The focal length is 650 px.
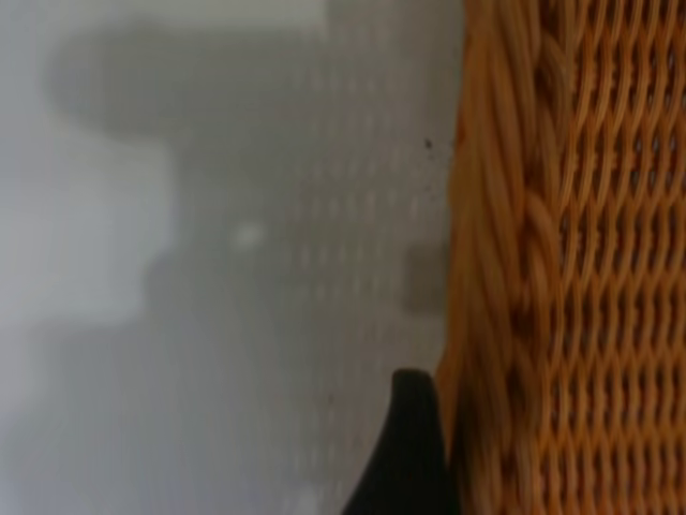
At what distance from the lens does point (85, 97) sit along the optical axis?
0.607 ft

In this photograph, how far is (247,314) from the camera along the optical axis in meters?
0.20

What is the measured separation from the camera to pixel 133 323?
0.639ft

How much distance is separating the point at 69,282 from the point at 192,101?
0.06 m

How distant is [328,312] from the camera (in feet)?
0.68

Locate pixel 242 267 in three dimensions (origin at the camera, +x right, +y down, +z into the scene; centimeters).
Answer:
(-3.3, 0.1, 20.0)

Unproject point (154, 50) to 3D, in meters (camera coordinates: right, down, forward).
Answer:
(-0.055, -0.060, 0.187)

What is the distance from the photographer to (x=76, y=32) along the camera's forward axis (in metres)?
0.18

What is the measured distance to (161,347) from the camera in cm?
19.8

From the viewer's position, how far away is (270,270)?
0.20 metres

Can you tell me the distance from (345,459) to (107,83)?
0.13 metres

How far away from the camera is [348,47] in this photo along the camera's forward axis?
194 mm

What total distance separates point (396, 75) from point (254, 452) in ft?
0.41

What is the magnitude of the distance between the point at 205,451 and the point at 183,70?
0.375 feet

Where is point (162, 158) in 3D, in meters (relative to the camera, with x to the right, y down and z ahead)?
(-0.054, -0.031, 0.191)

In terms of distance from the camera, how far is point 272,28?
0.19 m

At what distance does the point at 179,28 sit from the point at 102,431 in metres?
0.12

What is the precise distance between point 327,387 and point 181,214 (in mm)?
71
